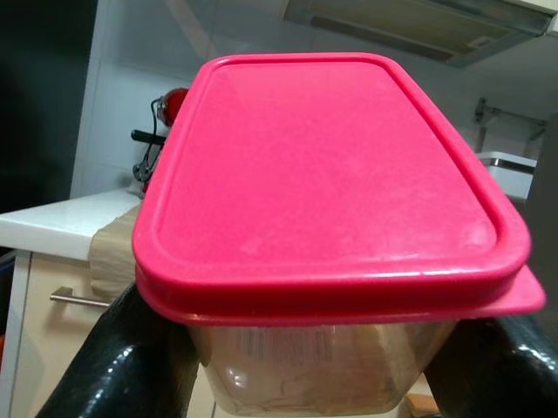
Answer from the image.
The pink lid measures 59 millimetres across.
The pink lid has a depth from the camera of 62 millimetres.
